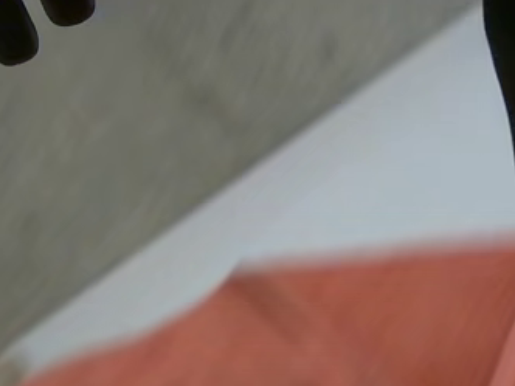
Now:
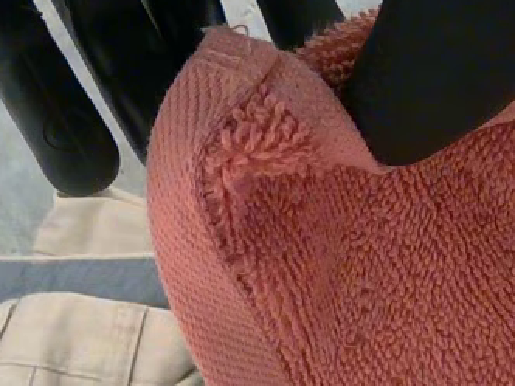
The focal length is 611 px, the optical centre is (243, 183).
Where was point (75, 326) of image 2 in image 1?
out of view
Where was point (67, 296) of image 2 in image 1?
out of view
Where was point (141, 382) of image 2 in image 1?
out of view
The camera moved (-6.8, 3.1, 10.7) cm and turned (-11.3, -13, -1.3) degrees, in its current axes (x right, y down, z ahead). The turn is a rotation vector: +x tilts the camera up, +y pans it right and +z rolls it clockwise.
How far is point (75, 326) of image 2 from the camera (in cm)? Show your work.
In image 1: out of view, so can't triangulate
Depth by eye ≈ 28.9 cm
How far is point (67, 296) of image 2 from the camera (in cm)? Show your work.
In image 1: out of view, so can't triangulate
Depth by eye ≈ 29.7 cm
